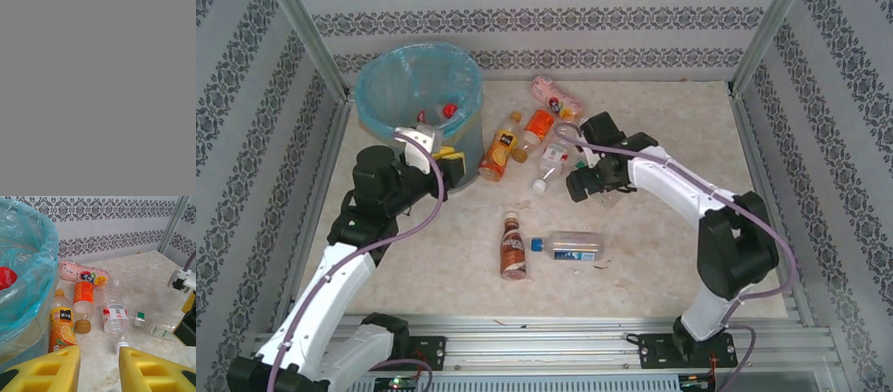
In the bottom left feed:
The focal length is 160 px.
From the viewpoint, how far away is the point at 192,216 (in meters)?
0.731

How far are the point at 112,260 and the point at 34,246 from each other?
52.1 cm

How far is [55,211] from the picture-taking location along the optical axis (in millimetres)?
490

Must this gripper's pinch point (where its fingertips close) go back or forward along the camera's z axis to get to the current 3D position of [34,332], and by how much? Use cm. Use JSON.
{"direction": "forward", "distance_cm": 3.8}

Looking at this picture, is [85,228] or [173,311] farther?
[85,228]

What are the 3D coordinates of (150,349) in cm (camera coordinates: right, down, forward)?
(13.5, 14.4, 41.4)

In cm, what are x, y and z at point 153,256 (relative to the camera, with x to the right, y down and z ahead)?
(28.1, -19.2, 81.4)

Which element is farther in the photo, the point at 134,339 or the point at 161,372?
the point at 134,339

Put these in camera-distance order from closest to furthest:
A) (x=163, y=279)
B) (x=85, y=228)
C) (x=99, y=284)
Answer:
(x=99, y=284)
(x=85, y=228)
(x=163, y=279)

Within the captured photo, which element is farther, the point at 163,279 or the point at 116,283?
the point at 163,279

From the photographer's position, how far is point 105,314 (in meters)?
0.407

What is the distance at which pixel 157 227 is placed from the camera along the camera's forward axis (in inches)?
31.22

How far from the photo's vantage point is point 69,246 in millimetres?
592

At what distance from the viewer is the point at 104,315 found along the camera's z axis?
40.9 cm

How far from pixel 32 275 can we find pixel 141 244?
0.776 m

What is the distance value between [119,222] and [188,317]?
500mm

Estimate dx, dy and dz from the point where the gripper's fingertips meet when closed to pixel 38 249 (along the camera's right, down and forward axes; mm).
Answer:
(-82, -96, 126)

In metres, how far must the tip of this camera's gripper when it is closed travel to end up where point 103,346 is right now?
0.322

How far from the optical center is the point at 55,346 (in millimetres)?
320

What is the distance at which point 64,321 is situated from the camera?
0.367 metres

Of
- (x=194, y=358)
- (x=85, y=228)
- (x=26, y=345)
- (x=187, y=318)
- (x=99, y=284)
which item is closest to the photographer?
(x=26, y=345)

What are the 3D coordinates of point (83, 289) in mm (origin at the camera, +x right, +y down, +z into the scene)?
(-40, -12, 454)

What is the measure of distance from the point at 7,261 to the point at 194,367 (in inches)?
18.35

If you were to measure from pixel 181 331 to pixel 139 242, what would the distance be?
0.595 meters

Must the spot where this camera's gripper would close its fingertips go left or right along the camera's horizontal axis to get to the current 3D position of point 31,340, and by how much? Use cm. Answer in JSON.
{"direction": "left", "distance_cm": 5.6}

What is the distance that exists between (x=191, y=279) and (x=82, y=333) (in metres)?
0.274

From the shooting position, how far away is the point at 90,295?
451 millimetres
